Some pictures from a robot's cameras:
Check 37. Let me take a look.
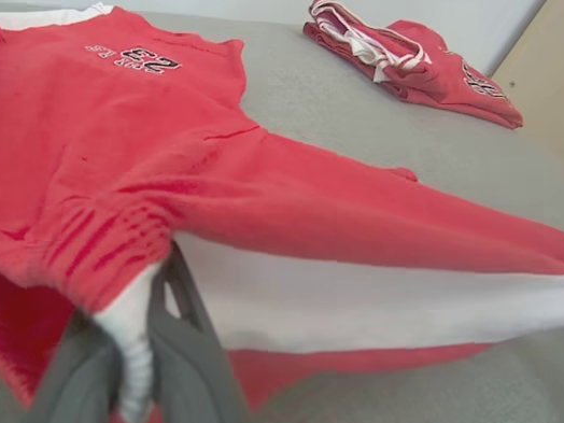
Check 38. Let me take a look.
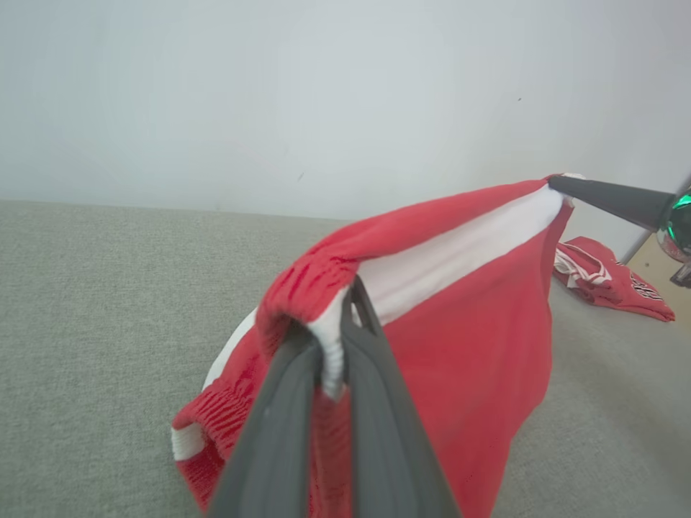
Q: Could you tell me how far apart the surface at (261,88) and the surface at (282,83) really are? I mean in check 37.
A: around 34 millimeters
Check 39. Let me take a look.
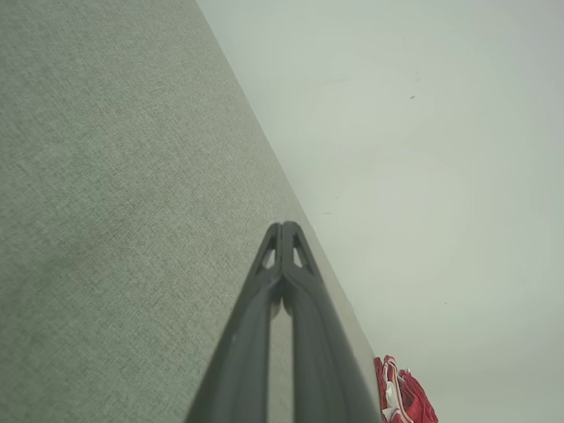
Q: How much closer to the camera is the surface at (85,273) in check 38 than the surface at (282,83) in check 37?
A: 223 millimeters
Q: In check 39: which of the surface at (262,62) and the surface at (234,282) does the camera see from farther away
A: the surface at (262,62)
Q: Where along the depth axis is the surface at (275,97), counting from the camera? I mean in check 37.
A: around 421 millimeters
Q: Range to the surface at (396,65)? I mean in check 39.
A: around 537 millimeters
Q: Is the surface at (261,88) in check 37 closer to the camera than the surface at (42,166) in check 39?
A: nope
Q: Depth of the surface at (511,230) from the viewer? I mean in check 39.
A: around 663 millimeters
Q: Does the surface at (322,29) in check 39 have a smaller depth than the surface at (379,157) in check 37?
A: nope
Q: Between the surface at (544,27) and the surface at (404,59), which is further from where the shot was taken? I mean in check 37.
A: the surface at (544,27)
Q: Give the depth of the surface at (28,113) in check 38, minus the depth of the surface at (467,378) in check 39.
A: -545 millimeters
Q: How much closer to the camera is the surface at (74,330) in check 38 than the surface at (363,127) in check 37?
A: 260 millimeters
